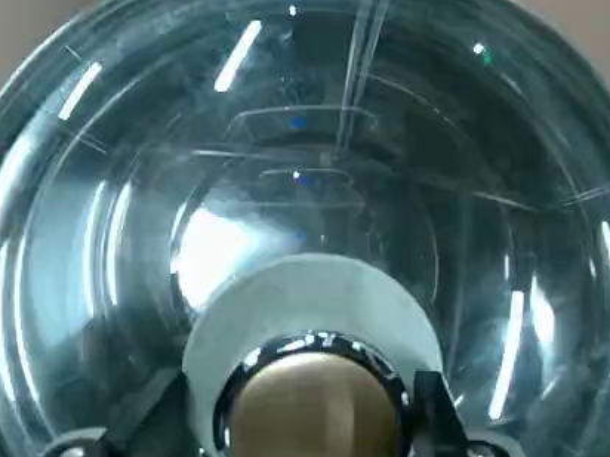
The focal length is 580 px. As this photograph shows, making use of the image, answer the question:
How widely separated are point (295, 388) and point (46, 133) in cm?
11.9

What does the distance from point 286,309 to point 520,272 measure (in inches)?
4.49

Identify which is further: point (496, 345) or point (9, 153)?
point (496, 345)

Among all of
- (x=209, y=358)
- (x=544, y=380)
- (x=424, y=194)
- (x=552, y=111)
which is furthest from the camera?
(x=424, y=194)

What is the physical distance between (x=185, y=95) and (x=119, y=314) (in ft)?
0.297

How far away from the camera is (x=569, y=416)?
195 millimetres

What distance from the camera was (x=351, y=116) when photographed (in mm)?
221

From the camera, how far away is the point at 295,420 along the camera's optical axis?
127 mm

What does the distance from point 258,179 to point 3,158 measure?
0.092 metres

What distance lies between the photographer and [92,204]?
8.34 inches

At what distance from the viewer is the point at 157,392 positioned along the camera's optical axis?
133 millimetres

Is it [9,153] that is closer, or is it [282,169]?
[9,153]

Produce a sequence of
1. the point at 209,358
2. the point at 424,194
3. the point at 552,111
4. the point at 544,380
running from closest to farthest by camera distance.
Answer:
the point at 209,358 < the point at 552,111 < the point at 544,380 < the point at 424,194

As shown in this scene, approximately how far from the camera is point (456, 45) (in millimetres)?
185

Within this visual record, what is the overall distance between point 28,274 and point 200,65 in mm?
93

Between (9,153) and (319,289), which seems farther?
(9,153)

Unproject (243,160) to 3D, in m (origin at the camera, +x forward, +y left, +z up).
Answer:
(0.230, 0.024, 0.027)

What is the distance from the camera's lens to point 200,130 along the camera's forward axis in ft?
0.721

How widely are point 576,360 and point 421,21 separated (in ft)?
0.415

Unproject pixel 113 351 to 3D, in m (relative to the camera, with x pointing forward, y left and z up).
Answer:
(0.227, 0.074, -0.047)

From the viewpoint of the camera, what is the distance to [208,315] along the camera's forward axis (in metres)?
0.149

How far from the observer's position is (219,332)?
143 mm

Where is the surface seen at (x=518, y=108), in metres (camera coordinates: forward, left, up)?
(0.184, -0.070, 0.039)
